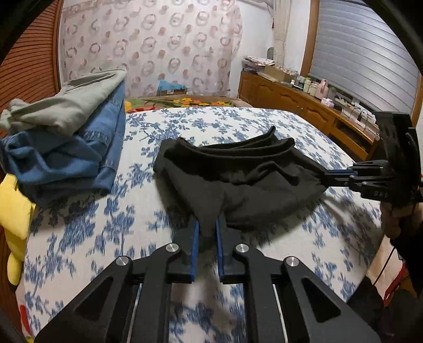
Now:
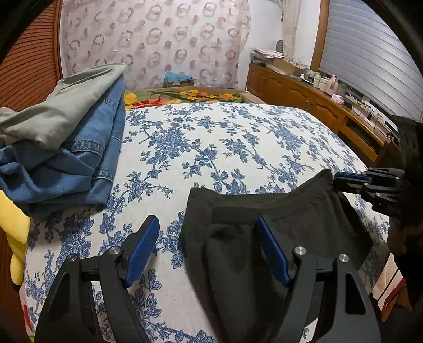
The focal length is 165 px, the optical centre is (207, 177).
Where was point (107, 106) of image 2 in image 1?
[112, 105]
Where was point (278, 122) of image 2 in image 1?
[266, 122]
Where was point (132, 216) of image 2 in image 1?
[135, 199]
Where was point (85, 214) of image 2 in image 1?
[90, 199]
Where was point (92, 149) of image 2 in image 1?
[101, 140]
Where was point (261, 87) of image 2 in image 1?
[253, 94]
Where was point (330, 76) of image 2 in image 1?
[319, 81]
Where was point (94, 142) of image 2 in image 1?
[103, 134]
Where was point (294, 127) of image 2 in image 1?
[282, 127]
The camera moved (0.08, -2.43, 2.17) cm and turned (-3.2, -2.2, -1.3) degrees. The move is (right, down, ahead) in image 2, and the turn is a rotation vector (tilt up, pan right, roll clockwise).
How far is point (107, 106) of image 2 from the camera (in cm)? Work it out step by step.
Same point in image 1: (112, 105)
Lens distortion: too large to triangulate
Estimated depth ≈ 15.4 cm
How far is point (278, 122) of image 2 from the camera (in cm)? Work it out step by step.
Same point in image 1: (266, 122)
Lens distortion: too large to triangulate
Estimated depth ≈ 31.4 cm
